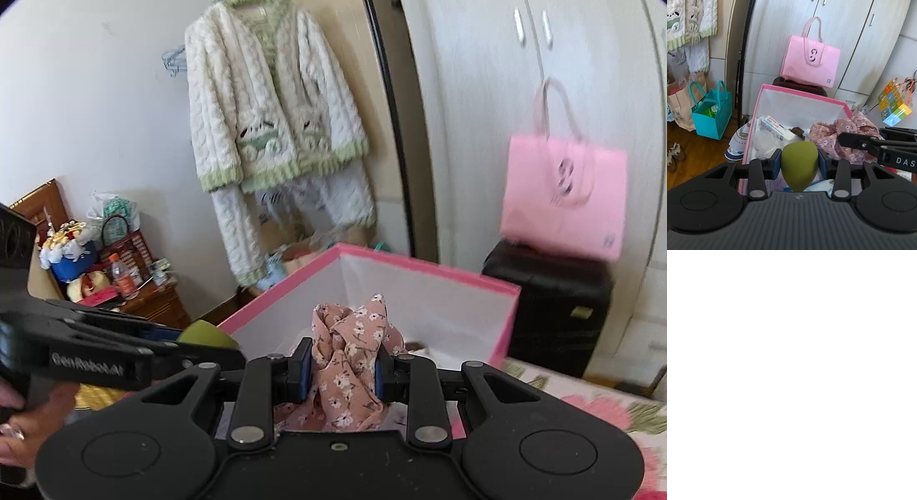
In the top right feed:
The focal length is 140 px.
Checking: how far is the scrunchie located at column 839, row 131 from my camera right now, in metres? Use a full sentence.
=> The scrunchie located at column 839, row 131 appears at a camera distance of 0.187 m.
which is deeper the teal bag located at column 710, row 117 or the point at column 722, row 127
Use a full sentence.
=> Seen from the camera, of the teal bag located at column 710, row 117 and the point at column 722, row 127 the further one is the point at column 722, row 127.
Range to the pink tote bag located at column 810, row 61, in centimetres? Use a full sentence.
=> The pink tote bag located at column 810, row 61 has a depth from the camera of 75.9 cm.
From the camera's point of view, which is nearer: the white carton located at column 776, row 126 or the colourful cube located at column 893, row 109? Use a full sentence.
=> Looking at the white carton located at column 776, row 126 and the colourful cube located at column 893, row 109, what sits nearer the lens is the white carton.
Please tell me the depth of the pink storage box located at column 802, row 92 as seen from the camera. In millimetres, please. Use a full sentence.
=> In camera coordinates, the pink storage box located at column 802, row 92 has a depth of 306 mm.
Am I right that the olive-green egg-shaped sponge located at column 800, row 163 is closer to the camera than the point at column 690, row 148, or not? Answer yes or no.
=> yes
